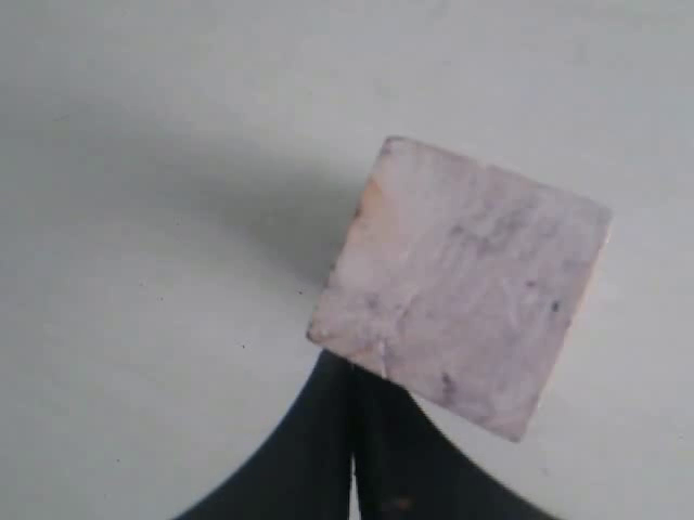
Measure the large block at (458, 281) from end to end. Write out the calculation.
Actual size ≈ 3.7 cm
Endpoints: (347, 236), (568, 327)
Size in the image = sqrt((568 - 347)^2 + (327 - 236)^2) = 239 px
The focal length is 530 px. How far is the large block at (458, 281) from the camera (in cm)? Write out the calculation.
Depth = focal length * actual size / size in the image = 530 * 3.7 / 239 = 8.2 cm
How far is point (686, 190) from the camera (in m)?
0.28
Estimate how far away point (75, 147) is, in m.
0.40
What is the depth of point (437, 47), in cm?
33.3
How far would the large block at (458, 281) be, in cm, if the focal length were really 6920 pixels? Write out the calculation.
Depth = focal length * actual size / size in the image = 6920 * 3.7 / 239 = 107.1 cm
